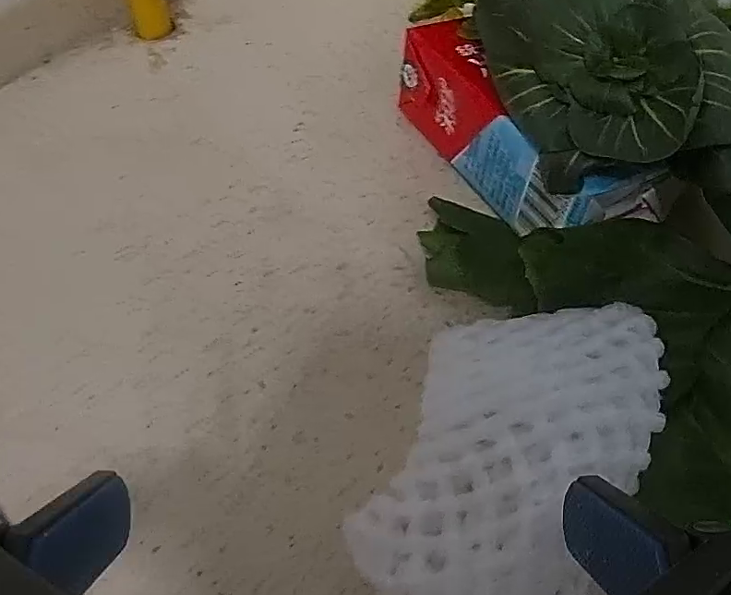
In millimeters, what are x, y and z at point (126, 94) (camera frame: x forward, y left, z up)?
(297, 111, 95)

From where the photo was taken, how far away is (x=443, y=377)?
0.176m

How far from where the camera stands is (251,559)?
182 millimetres

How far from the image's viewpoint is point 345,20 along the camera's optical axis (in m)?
0.334

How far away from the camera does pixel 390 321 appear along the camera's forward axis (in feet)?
0.754

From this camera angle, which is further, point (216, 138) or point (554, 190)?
point (216, 138)

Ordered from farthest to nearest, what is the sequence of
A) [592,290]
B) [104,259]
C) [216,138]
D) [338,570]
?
[216,138] → [104,259] → [592,290] → [338,570]

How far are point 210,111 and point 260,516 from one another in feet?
0.594

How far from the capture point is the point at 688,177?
205 mm

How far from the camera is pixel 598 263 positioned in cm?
21.2

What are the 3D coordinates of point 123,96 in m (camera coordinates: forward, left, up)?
(0.297, 0.112, 0.094)

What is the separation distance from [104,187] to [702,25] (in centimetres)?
23.0

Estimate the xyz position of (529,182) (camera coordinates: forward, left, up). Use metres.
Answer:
(0.228, -0.056, 0.039)

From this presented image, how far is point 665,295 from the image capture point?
211mm

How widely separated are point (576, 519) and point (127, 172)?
22.0 cm

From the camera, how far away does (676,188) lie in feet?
0.709

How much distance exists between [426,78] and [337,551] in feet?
0.590

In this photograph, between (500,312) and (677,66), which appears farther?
(500,312)

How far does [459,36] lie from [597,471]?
0.182 metres

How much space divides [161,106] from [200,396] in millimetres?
149

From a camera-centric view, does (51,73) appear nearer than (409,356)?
No

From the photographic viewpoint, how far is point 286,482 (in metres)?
0.196

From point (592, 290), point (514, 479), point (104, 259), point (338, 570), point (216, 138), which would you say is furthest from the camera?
point (216, 138)
